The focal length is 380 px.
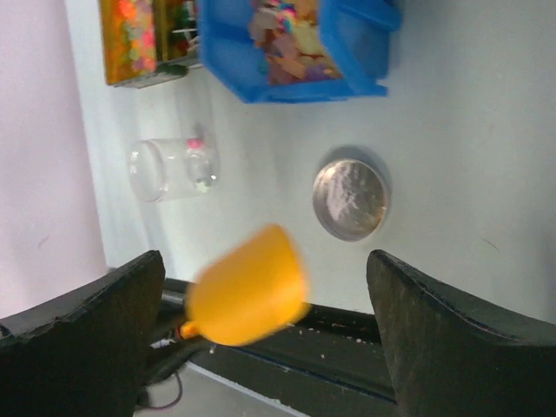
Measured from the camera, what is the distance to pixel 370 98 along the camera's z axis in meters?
0.364

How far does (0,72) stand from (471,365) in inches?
38.88

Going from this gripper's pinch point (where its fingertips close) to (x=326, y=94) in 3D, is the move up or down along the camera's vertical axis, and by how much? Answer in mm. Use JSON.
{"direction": "up", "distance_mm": 119}

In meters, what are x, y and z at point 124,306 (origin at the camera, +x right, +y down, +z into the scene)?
(-0.045, 0.029, 0.108)

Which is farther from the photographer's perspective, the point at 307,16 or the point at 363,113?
the point at 363,113

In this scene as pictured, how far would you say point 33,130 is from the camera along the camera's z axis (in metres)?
0.809

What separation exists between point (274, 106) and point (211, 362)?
0.428m

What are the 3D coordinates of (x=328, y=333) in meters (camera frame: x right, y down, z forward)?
(0.059, 0.147, 0.442)

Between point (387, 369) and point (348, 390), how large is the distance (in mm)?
63

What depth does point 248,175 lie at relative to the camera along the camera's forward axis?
49.8 cm

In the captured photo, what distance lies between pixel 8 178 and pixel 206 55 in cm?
66.6

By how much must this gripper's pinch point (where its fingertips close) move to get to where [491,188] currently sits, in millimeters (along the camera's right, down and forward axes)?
(178, -35, 156)

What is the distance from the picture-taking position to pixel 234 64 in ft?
1.232

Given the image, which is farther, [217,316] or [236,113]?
[236,113]

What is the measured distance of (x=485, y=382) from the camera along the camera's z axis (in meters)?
0.067

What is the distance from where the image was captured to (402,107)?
0.345 metres

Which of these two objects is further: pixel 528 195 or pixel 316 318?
pixel 316 318

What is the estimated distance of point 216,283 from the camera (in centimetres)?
22.4

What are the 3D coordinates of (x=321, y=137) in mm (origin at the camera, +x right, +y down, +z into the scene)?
(47, -77, 410)

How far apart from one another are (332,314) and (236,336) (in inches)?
9.33

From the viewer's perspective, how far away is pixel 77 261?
872mm

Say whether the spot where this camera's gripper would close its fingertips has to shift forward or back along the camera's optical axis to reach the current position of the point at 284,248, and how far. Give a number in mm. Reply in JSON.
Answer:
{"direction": "forward", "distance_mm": 48}

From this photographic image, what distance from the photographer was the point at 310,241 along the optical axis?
0.442 metres

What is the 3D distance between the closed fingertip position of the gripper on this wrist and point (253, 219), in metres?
0.356

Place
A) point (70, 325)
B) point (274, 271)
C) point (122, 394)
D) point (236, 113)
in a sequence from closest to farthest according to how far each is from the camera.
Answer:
point (70, 325), point (122, 394), point (274, 271), point (236, 113)

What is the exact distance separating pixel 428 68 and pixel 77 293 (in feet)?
1.066

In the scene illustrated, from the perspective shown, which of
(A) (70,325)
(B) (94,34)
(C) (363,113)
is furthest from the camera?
(B) (94,34)
